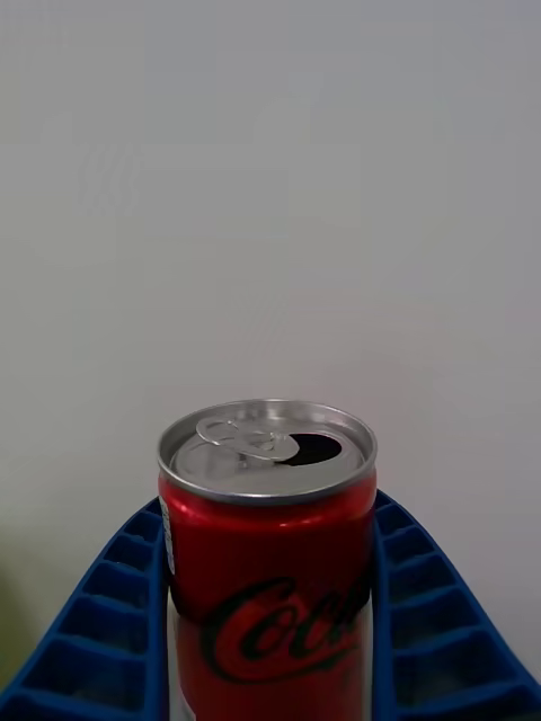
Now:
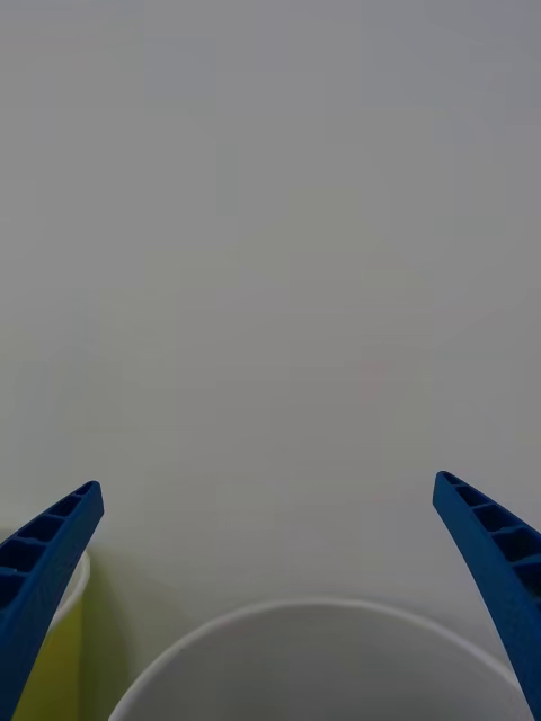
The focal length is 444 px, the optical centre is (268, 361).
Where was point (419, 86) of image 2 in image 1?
out of view
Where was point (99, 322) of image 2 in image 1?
out of view
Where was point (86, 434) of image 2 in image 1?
out of view
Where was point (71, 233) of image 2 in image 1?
out of view
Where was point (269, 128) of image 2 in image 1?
out of view
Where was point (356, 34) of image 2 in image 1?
out of view
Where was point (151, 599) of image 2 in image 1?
[48, 576]
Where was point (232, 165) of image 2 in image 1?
out of view
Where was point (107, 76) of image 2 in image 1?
out of view
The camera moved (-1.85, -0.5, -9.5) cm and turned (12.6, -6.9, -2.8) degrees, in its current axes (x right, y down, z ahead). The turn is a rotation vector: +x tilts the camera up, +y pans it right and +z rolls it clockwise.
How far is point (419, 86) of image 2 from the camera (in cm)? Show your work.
Match in image 1: out of view, so can't triangulate
Depth by eye ≈ 26.4 cm
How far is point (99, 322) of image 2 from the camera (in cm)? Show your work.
Match in image 1: out of view, so can't triangulate
Depth by eye ≈ 34.2 cm
